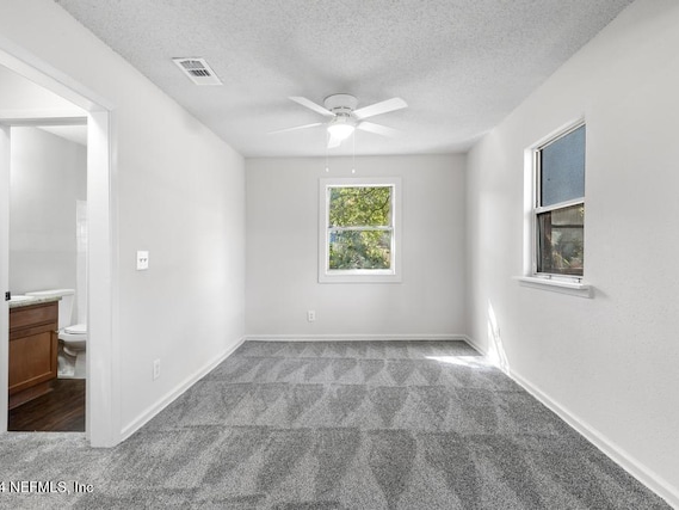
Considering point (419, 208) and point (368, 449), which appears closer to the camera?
point (368, 449)

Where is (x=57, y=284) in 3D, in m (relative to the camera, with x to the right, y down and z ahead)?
(-2.98, 0.32, 3.82)

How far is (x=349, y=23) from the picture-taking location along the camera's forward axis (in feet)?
6.46

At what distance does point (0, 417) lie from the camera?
2.31 meters

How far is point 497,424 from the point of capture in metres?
2.40

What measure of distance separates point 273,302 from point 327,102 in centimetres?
284

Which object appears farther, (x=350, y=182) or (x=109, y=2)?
(x=350, y=182)

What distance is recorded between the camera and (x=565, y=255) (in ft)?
8.64

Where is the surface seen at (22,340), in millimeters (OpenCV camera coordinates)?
(-2545, 689, 2893)

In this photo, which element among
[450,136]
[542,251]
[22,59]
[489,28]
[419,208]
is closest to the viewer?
[22,59]

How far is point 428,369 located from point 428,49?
2779 mm

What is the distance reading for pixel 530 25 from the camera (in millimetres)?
1993

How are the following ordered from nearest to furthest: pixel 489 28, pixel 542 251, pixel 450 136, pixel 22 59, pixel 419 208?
pixel 22 59
pixel 489 28
pixel 542 251
pixel 450 136
pixel 419 208

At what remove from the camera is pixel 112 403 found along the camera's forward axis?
217cm

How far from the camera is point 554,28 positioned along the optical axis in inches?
79.6

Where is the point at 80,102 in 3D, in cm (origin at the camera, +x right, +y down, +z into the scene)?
(-149, -88, 207)

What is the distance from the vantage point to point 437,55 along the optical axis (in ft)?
7.56

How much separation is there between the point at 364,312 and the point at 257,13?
3.64 m

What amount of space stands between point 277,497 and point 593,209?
2.36 metres

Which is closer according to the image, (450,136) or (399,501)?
(399,501)

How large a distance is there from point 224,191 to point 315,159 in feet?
4.42

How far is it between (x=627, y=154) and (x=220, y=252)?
11.7 feet

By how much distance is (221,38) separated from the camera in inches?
83.3
